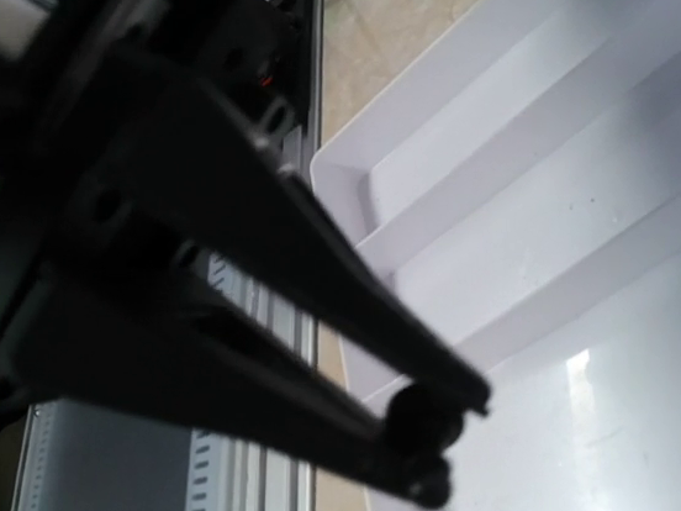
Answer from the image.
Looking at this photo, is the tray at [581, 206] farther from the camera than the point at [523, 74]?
nope
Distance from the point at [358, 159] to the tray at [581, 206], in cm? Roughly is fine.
15 cm
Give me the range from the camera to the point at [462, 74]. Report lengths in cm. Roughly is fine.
34 cm
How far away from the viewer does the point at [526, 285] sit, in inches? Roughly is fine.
11 in
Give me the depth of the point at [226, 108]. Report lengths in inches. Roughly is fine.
4 in
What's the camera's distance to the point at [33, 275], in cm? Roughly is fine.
10 cm
